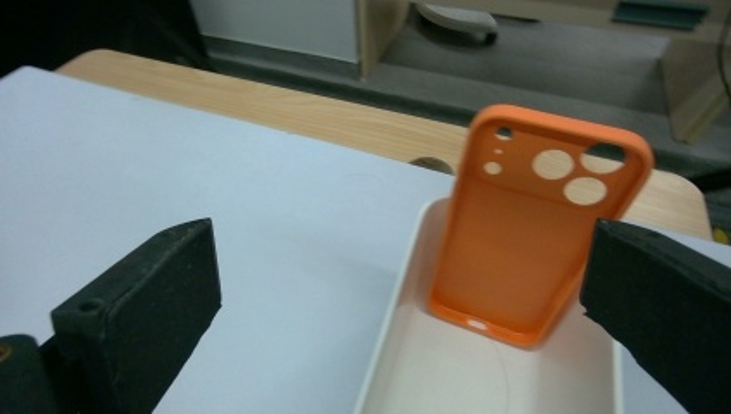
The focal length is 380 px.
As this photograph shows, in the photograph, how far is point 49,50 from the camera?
3.594 ft

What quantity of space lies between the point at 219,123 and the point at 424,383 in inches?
13.02

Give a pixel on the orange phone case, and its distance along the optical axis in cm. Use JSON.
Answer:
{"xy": [533, 233], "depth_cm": 19.7}

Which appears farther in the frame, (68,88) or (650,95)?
(650,95)

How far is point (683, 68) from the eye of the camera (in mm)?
1338

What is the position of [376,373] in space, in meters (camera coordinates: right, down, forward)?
(0.005, 0.074, 0.165)

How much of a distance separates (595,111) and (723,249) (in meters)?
1.28

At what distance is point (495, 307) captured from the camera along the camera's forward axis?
23.9cm

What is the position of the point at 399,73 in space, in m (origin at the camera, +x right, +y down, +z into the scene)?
(0.144, -0.559, 1.571)

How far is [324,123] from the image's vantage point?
0.43 m

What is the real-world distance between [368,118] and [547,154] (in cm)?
19.8

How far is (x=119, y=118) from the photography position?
0.42 m

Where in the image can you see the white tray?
[392, 328]

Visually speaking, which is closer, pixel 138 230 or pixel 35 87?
pixel 138 230

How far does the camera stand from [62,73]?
523 mm

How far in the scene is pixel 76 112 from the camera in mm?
429

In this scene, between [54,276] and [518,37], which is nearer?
[54,276]

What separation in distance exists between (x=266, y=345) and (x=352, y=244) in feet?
0.33

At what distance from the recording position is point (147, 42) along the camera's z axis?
4.589 ft
